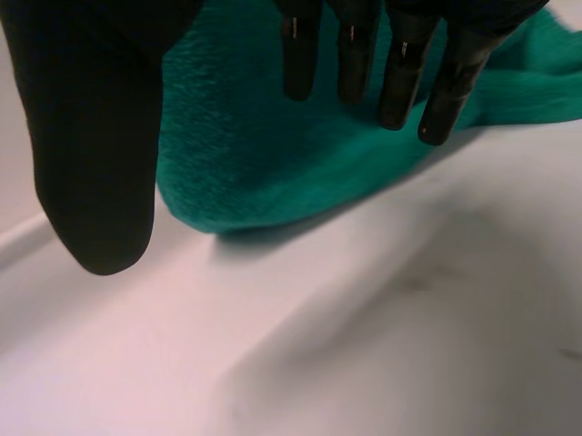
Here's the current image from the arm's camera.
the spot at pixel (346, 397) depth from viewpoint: 5.2 in
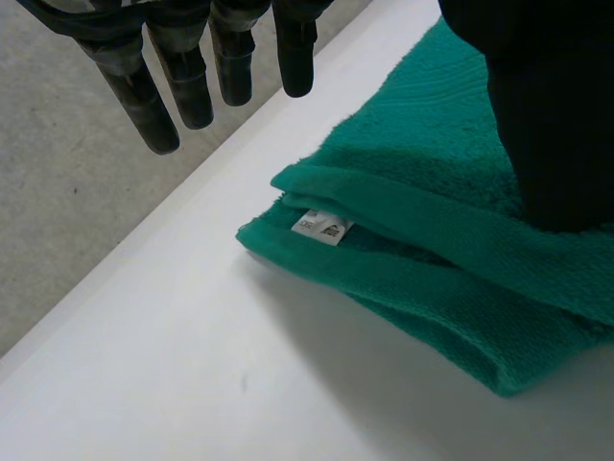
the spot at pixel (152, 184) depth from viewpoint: 24.0 in
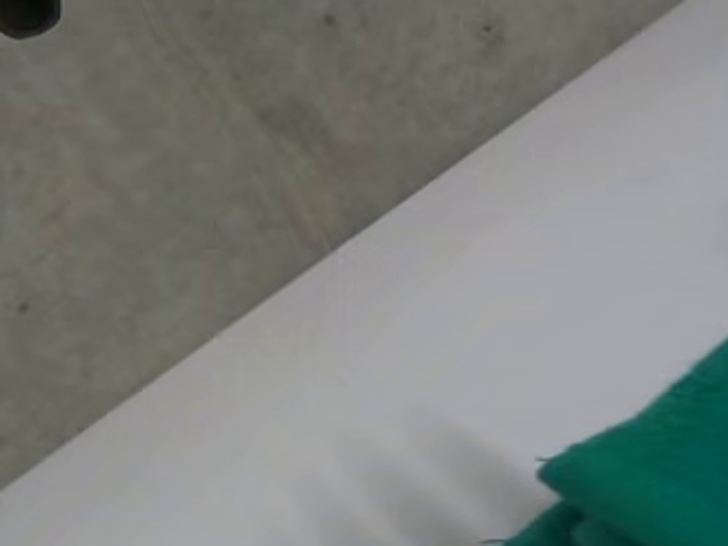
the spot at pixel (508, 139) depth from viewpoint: 27.0 in
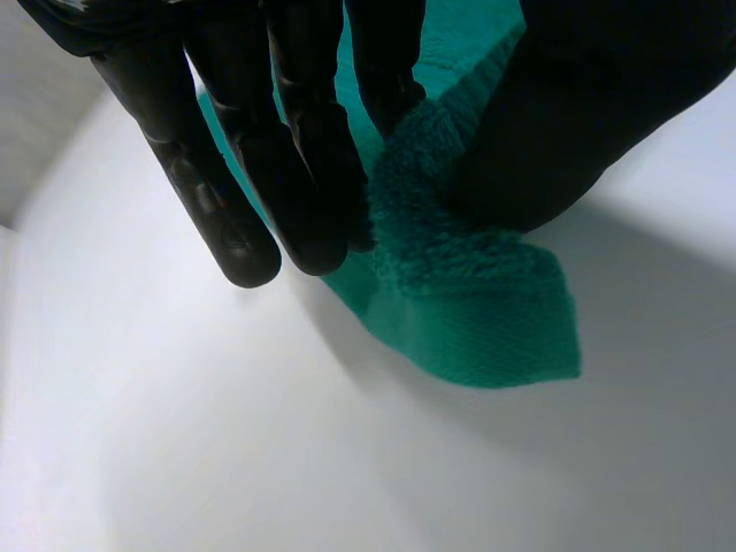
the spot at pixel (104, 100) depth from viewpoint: 24.5 in
